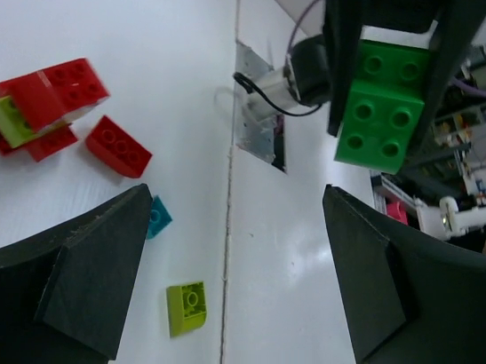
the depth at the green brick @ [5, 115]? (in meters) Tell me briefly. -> The distance from the camera to the green brick @ [5, 115] is 0.233 m.
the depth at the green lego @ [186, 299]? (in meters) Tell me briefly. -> The distance from the camera to the green lego @ [186, 299] is 0.345 m.
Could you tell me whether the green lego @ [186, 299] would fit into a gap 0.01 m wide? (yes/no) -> No
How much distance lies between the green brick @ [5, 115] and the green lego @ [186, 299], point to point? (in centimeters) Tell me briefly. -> The green lego @ [186, 299] lies at a distance from the green brick @ [5, 115] of about 22.9 cm.
